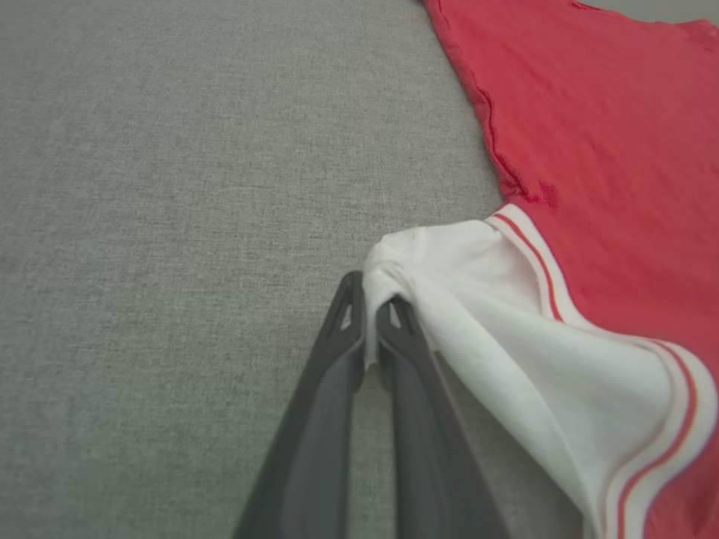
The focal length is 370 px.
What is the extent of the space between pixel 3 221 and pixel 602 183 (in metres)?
0.269

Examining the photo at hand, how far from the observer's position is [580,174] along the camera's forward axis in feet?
0.606

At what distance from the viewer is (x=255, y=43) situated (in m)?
0.215

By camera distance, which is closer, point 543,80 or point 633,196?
point 633,196

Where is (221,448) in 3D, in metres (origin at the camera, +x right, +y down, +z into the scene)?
(-0.043, 0.055, 0.114)

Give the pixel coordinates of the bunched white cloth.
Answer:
(477, 299)

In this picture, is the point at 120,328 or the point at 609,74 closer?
the point at 120,328

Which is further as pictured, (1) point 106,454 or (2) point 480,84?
(2) point 480,84

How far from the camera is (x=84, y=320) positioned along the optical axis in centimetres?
12.4

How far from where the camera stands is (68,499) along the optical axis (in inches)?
4.07

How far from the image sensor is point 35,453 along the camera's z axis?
10.7 centimetres

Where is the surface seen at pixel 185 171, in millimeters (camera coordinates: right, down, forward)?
(-76, -43, 158)

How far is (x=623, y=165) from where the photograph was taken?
0.634 ft

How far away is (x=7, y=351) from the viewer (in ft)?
0.383

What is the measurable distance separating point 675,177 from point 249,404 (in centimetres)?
24.0

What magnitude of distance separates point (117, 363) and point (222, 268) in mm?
46

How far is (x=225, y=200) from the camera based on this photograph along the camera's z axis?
0.153m

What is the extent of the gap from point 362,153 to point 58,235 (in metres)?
0.131
